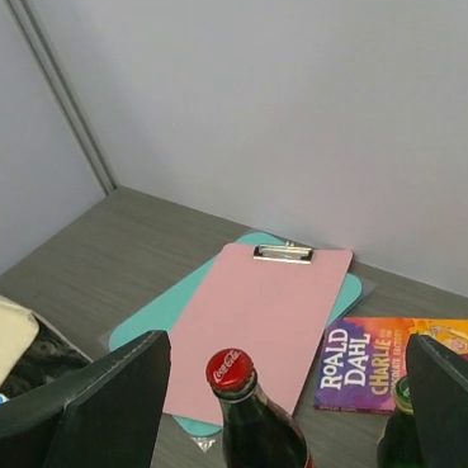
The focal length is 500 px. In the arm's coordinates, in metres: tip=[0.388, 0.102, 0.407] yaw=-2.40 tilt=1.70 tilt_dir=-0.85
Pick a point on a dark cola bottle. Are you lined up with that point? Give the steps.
Dark cola bottle: pixel (269, 463)
Where the gripper would land if lowered straight down: below the image
Offset right in the image ≈ -0.045 m
Offset up in the image ≈ 0.065 m
Image right, in the arm's axes = (cos(yaw), sin(yaw)) = (cos(-2.40), sin(-2.40)) = (-0.737, -0.675)
Image up, in the arm's axes = (-sin(yaw), cos(yaw)) = (0.675, -0.737)
Move = offset right × image right + offset up × image up = -0.045 × (-0.737, -0.675) + 0.065 × (0.675, -0.737) = (0.077, -0.018) m
Target = tip + move = (0.388, 0.102) + (0.077, -0.018) = (0.465, 0.084) m
Length of the move = √(0.077² + (-0.018)²) = 0.079 m
Lined up (within 0.02 m)? 0.079 ≥ 0.02, so no
